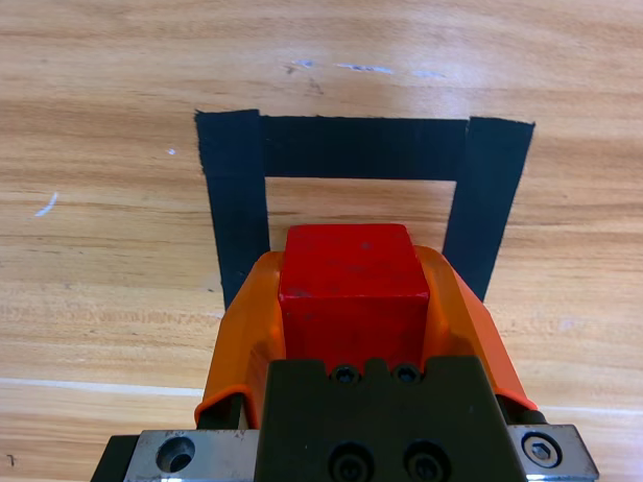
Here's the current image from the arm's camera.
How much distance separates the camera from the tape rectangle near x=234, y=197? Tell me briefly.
Somewhere near 140mm.
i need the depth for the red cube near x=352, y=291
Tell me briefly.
Around 108mm.
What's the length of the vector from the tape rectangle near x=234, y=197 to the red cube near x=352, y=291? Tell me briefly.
approx 56mm
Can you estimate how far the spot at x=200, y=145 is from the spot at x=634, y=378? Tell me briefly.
Just about 201mm.
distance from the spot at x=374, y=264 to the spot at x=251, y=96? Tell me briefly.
My estimate is 61mm.
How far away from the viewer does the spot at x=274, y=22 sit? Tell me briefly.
The depth is 111mm.
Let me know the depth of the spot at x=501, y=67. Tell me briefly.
About 114mm from the camera.
